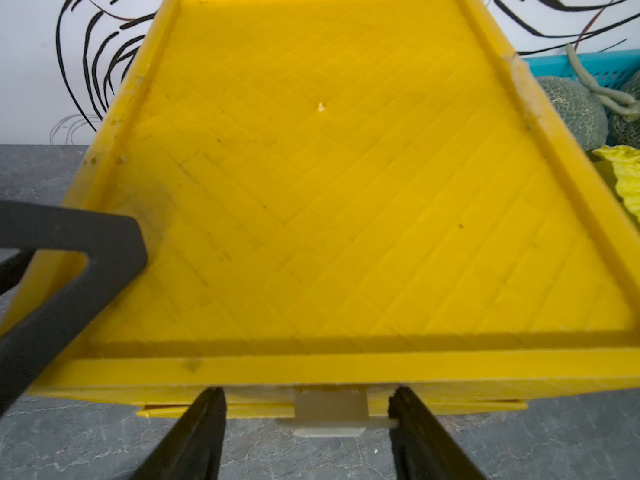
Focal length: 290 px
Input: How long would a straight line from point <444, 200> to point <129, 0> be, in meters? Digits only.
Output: 0.411
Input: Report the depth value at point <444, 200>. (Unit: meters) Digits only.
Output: 0.098
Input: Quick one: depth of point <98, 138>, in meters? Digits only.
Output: 0.110
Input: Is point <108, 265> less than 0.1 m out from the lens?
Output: Yes
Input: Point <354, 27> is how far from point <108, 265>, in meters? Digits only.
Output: 0.153
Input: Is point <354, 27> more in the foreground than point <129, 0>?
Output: Yes
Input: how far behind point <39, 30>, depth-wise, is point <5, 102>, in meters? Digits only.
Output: 0.069
